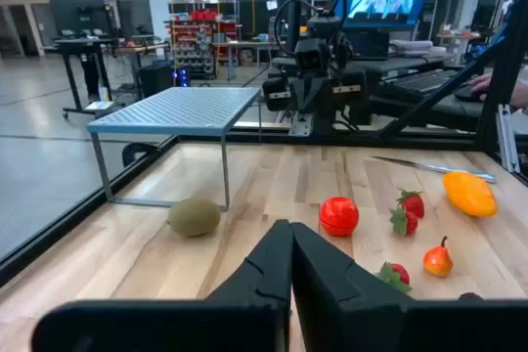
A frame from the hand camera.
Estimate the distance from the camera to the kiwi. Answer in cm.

Roughly 39.1 cm.

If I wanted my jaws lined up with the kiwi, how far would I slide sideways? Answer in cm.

Left 9.3 cm.

